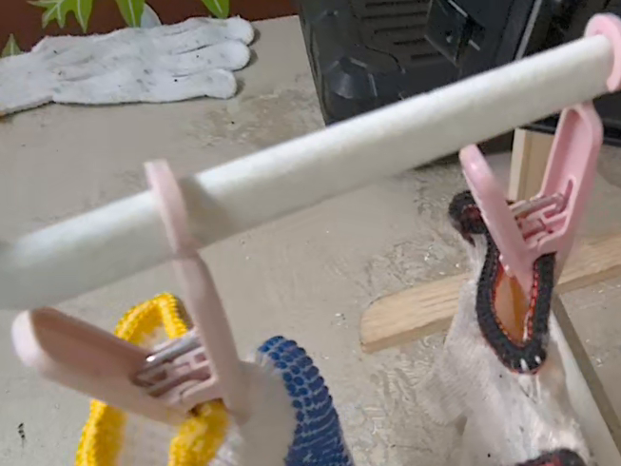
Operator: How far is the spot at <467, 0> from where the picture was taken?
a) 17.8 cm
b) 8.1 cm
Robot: a
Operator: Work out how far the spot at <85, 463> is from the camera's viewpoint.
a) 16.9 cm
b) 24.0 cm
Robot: a
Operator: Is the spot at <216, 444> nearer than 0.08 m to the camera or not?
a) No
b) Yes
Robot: a
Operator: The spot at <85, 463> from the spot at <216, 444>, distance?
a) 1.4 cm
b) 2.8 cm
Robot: b
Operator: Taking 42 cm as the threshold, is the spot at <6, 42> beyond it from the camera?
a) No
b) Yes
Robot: b
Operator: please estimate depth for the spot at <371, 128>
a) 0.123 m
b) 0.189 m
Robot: a
